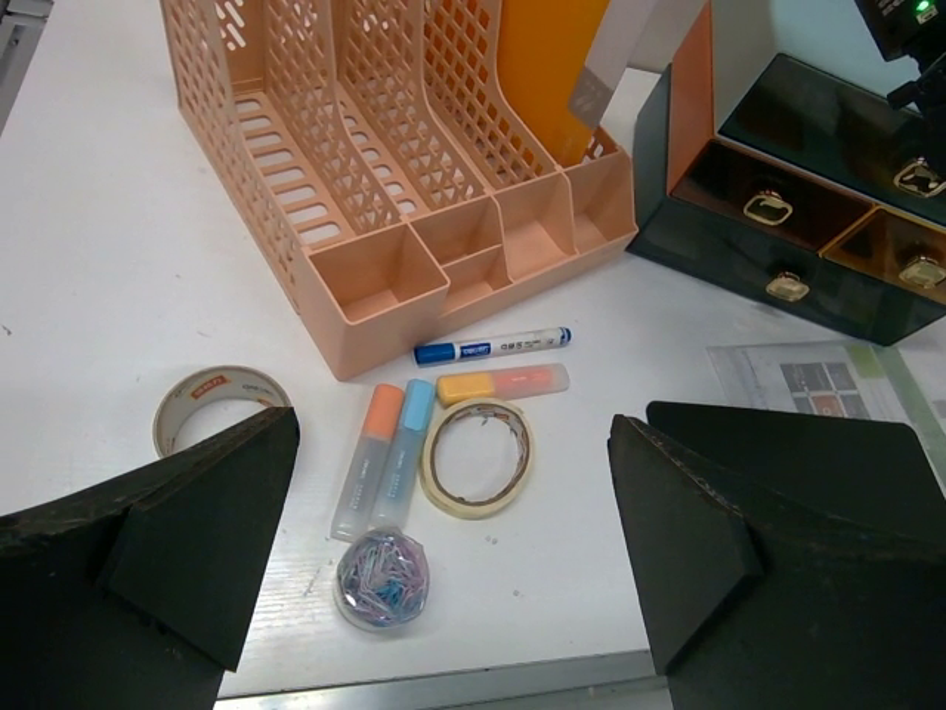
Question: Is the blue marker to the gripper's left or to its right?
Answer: right

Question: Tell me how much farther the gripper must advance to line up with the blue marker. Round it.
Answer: ~24 centimetres

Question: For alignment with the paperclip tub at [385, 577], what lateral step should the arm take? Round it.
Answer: left: 5 centimetres

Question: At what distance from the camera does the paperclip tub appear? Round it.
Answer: ~35 centimetres

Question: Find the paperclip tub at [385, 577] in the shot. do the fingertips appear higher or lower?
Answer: higher

